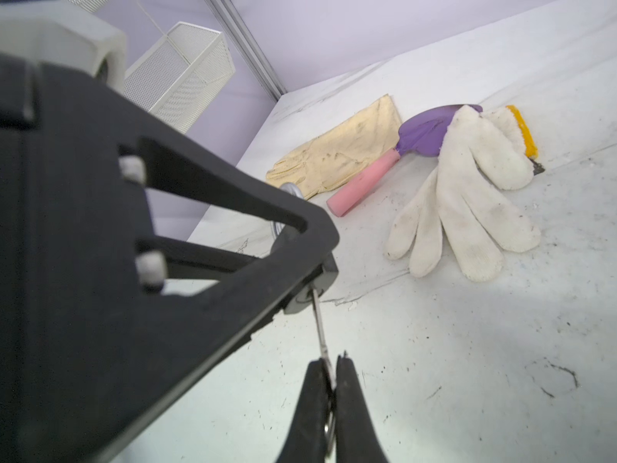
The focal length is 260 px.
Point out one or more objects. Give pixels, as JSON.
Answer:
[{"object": "thin silver key", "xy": [319, 320]}]

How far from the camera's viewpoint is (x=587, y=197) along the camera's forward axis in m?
0.187

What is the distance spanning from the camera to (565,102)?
0.236 meters

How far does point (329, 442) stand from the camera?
6.8 centimetres

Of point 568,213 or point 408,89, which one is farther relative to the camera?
point 408,89

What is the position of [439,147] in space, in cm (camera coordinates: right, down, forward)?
(14.4, -8.6, 27.2)

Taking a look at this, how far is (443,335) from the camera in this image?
0.199m

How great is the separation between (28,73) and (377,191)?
0.986 feet

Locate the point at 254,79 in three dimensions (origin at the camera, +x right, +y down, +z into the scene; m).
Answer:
(-0.133, -0.361, 0.662)

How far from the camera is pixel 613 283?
157 millimetres

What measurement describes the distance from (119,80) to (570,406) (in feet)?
0.920

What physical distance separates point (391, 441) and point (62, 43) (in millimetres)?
258

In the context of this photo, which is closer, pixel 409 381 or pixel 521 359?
pixel 521 359

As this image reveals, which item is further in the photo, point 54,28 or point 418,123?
point 418,123

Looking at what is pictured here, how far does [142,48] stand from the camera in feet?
1.570

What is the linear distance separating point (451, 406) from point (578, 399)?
70 mm

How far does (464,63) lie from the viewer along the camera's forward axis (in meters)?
0.347

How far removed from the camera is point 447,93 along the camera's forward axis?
1.104 feet
